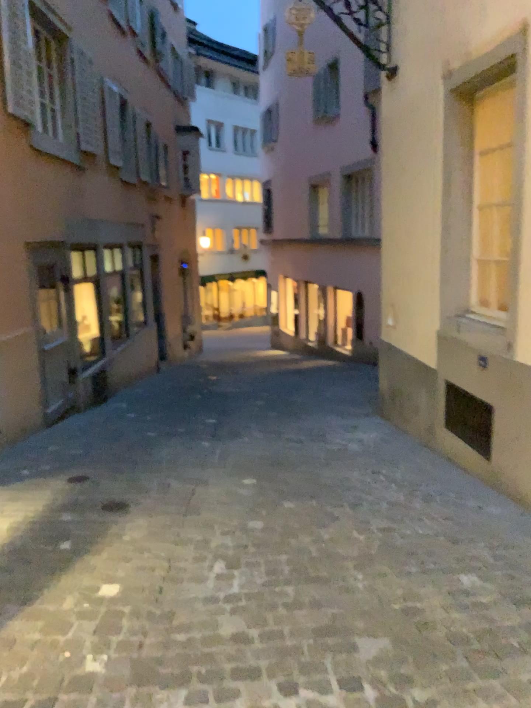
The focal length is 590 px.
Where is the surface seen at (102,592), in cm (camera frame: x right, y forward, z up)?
(-74, 269, -112)

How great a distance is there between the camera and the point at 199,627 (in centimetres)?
239

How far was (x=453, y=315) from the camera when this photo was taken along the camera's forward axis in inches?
185

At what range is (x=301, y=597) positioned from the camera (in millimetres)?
2605

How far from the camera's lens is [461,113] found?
4523 mm

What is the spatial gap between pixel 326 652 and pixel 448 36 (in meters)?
4.28

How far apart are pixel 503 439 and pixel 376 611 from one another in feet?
5.66

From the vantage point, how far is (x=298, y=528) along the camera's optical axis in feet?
11.1

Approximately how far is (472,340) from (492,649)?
2371 millimetres

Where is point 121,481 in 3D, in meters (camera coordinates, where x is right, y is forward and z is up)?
(-1.08, 4.45, -1.02)

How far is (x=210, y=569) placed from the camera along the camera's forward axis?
2908 mm

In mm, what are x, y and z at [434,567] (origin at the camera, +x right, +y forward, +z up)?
(814, 2828, -1058)

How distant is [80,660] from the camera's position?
218 cm

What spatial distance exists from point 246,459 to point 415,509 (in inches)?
69.0

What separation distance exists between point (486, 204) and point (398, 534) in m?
2.54

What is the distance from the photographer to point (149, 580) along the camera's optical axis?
2801 millimetres

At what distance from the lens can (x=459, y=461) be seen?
175 inches

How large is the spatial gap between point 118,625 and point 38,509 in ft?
5.50
